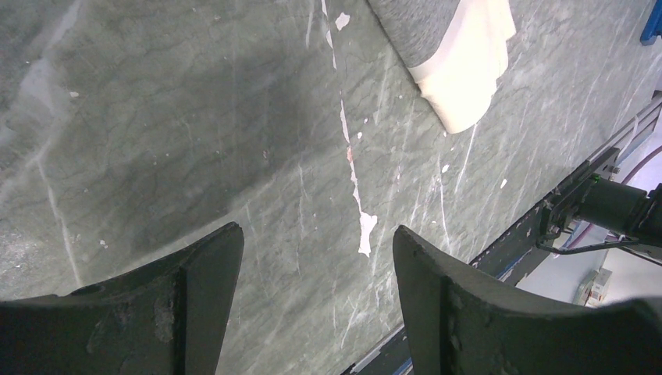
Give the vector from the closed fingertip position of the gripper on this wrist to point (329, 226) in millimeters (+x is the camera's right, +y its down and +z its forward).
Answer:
(5, 5, 57)

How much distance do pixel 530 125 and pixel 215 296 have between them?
320mm

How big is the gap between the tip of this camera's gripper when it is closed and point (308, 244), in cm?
5.5

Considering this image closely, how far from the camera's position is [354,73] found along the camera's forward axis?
0.576 ft

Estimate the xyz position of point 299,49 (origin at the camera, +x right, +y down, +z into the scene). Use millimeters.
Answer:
(-14, -64, 153)

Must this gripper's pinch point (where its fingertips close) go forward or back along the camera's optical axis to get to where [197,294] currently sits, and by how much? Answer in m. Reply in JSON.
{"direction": "back", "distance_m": 0.050}

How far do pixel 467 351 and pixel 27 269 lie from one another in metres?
0.149

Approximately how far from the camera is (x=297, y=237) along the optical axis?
195 millimetres

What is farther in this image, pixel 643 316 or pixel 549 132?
pixel 549 132

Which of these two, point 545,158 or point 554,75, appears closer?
point 554,75

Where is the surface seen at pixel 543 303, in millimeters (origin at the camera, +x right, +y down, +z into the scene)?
(41, 22, 65)

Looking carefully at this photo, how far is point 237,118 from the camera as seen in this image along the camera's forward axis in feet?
0.485

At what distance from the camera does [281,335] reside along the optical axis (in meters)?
0.217

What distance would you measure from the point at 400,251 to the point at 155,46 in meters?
0.119

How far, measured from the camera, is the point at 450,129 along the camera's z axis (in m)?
0.230

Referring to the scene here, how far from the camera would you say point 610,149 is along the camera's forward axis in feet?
1.621

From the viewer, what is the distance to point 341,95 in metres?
0.176

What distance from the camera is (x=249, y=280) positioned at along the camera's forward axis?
0.185m

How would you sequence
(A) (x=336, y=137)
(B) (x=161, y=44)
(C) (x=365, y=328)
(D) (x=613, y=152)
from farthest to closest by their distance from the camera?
(D) (x=613, y=152), (C) (x=365, y=328), (A) (x=336, y=137), (B) (x=161, y=44)

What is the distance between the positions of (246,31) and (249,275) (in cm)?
12.1

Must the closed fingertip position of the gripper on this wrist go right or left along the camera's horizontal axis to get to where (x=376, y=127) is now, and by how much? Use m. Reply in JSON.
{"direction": "right", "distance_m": 0.034}

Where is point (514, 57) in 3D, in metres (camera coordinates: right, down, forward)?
(0.143, -0.102, 0.258)

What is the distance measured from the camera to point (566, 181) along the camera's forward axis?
433 mm

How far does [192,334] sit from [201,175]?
0.073 metres

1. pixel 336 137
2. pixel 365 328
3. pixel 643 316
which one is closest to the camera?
pixel 643 316

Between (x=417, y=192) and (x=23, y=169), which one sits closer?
(x=23, y=169)

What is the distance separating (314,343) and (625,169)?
25.70 inches
